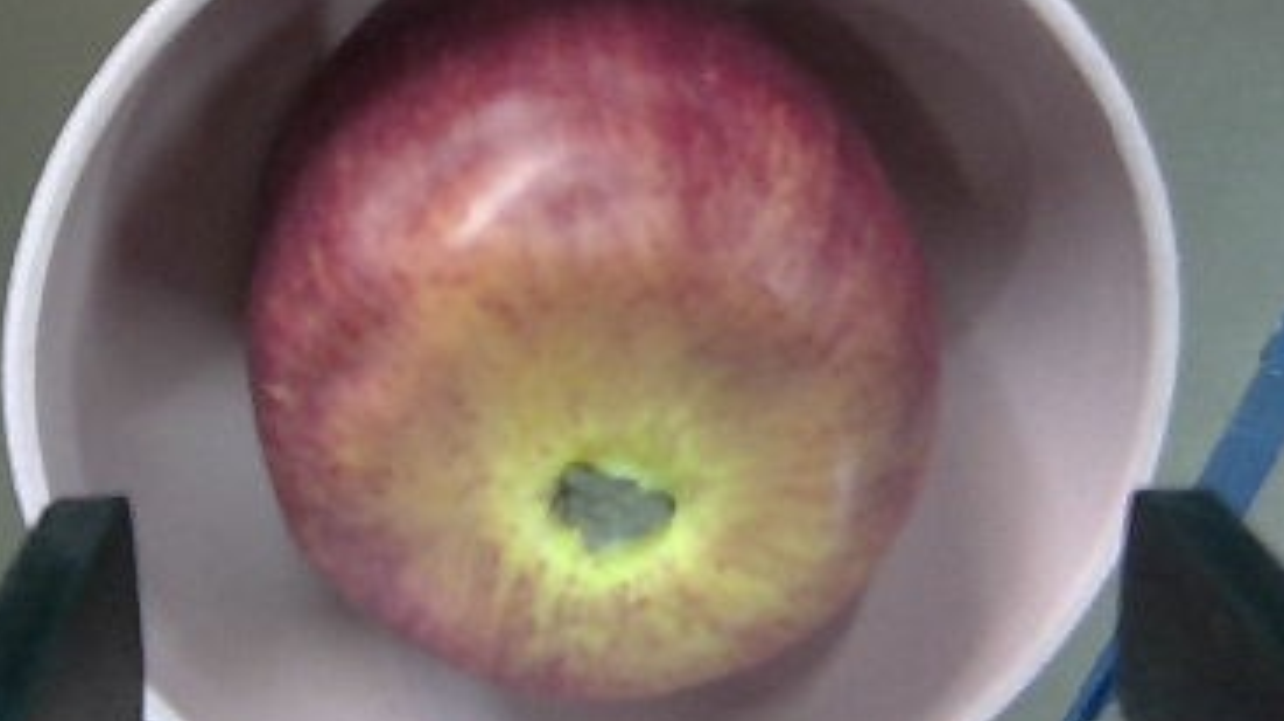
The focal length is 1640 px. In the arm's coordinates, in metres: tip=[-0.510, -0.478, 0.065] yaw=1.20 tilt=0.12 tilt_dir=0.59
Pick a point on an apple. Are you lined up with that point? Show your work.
Apple: at (589, 313)
Where the gripper would land: (622, 545)
Error right in the picture ≈ -0.004 m
Error up in the picture ≈ 0.026 m
Picture right, in the arm's axes = (cos(yaw), sin(yaw)) = (cos(1.20), sin(1.20)) = (0.362, 0.932)
Picture up, in the arm's axes = (-sin(yaw), cos(yaw)) = (-0.932, 0.362)
Move = error right * picture right + error up * picture up = -0.004 * (0.362, 0.932) + 0.026 * (-0.932, 0.362) = (-0.026, 0.006) m
New position = tip + move = (-0.510, -0.478) + (-0.026, 0.006) = (-0.536, -0.472) m
Length of the move = sqrt((-0.026)^2 + 0.006^2) = 0.027 m
Lined up (within 0.02 m)? 0.027 >= 0.02, so no
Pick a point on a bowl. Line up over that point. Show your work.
Bowl: at (991, 103)
Where the gripper would land: (622, 545)
Error right in the picture ≈ 0.046 m
Error up in the picture ≈ 0.034 m
Picture right, in the arm's axes = (cos(yaw), sin(yaw)) = (cos(1.20), sin(1.20)) = (0.362, 0.932)
Picture up, in the arm's axes = (-sin(yaw), cos(yaw)) = (-0.932, 0.362)
Move = error right * picture right + error up * picture up = 0.046 * (0.362, 0.932) + 0.034 * (-0.932, 0.362) = (-0.015, 0.055) m
New position = tip + move = (-0.510, -0.478) + (-0.015, 0.055) = (-0.525, -0.423) m
Length of the move = sqrt((-0.015)^2 + 0.055^2) = 0.057 m
Lined up before moving (within 0.02 m)? 0.057 >= 0.02, so no
